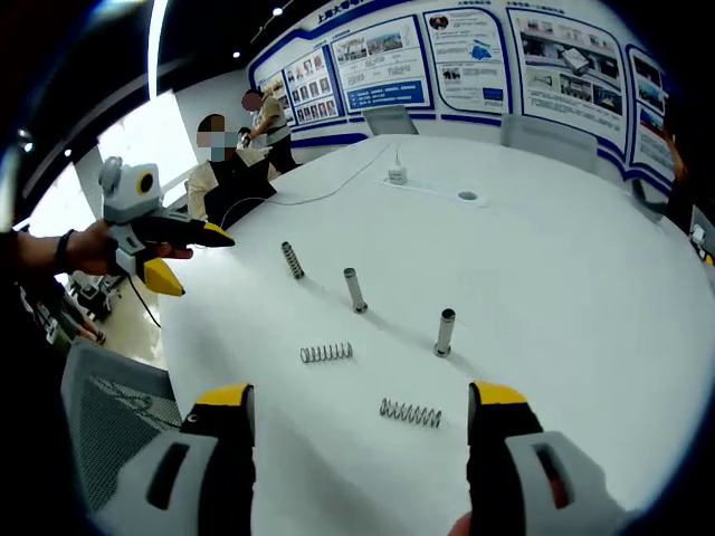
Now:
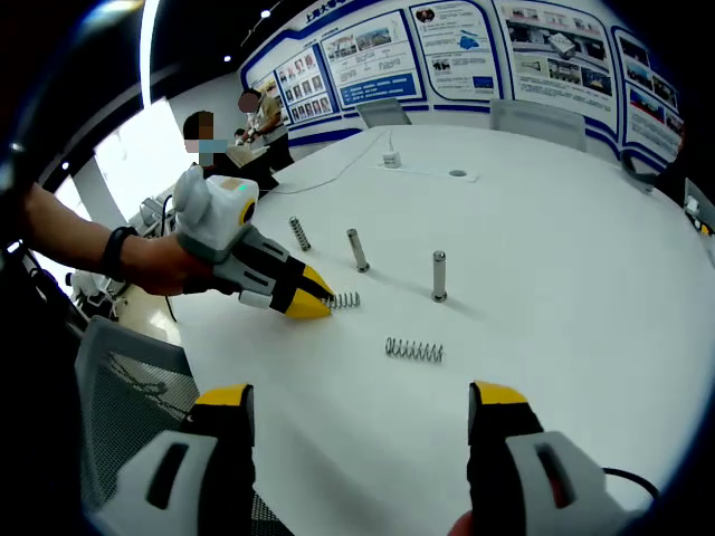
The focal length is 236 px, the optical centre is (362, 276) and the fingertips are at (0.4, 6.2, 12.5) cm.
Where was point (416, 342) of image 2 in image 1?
[413, 405]
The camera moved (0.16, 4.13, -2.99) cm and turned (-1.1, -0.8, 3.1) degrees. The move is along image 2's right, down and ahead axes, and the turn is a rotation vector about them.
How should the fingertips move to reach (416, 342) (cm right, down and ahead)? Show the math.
In image 1: (413, 405)
Lens distortion: too large to triangulate
Depth by eye ≈ 20.9 cm
Right of the camera ≈ 5.0 cm
Down from the camera ≈ 6.1 cm
Offset = (right, down, depth) − fingertips = (5.0, 6.1, 20.9) − (0.4, 6.2, 12.5) = (4.6, -0.1, 8.4) cm
Between the fingers? no
